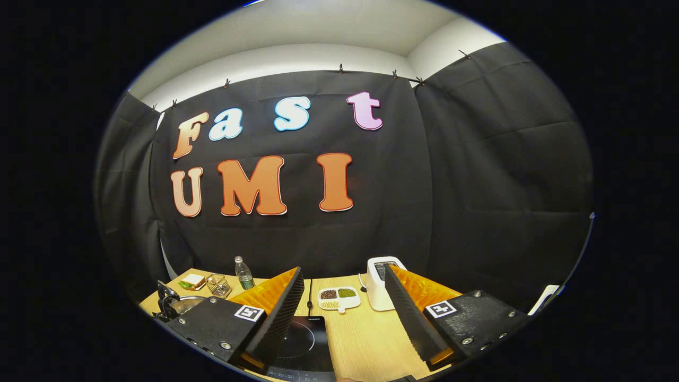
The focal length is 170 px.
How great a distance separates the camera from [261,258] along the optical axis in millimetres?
745

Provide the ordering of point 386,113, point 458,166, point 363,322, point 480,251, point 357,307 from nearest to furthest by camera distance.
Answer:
point 363,322
point 357,307
point 480,251
point 458,166
point 386,113

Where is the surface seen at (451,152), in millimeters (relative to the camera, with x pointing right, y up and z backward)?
(566, 248, -712)

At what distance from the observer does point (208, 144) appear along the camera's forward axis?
0.669m

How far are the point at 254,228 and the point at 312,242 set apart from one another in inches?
11.74

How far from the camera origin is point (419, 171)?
2.717 feet

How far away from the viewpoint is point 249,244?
73.6 cm

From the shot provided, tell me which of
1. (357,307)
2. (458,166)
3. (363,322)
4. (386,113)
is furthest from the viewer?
(386,113)

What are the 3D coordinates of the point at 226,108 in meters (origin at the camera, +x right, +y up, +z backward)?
(-0.654, 0.558, -0.681)

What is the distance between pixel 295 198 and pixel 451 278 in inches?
35.83

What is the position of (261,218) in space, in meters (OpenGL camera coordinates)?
(-0.379, -0.130, -0.742)

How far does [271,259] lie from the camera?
29.55 inches

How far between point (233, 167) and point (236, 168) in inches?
0.82

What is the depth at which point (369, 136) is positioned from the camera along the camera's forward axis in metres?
0.806

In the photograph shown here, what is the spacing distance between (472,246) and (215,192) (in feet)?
4.187

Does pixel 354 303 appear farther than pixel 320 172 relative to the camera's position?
No

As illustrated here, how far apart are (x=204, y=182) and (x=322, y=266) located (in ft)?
2.594

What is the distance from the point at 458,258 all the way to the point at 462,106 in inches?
34.42

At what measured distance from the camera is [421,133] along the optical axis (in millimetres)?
838

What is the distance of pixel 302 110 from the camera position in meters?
0.766

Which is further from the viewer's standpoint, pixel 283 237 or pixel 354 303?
pixel 283 237

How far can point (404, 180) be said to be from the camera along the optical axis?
2.694ft

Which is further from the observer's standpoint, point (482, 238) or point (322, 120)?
point (322, 120)
